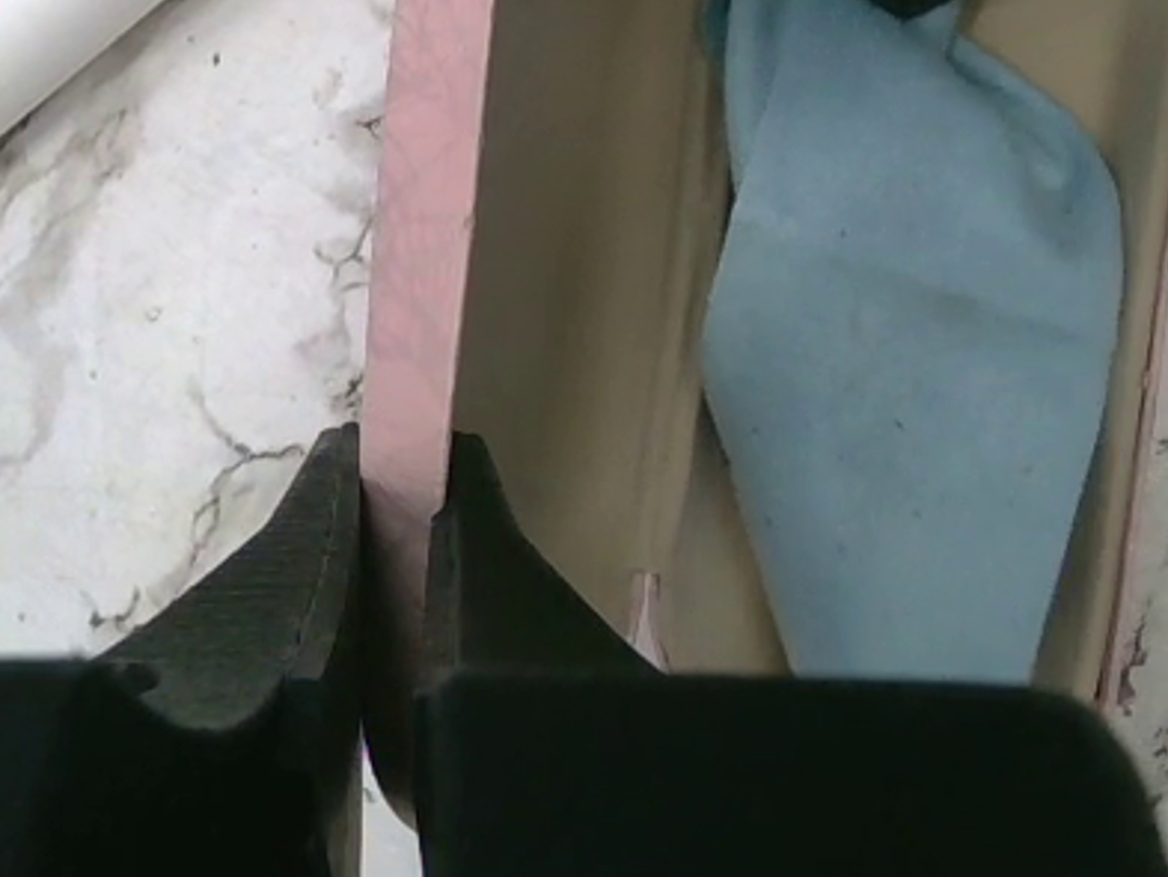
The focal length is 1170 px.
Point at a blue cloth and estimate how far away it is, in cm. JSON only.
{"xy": [913, 313], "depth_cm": 14.5}
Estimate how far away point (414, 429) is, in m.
0.12
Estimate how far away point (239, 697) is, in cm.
6.9
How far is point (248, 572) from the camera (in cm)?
9.7
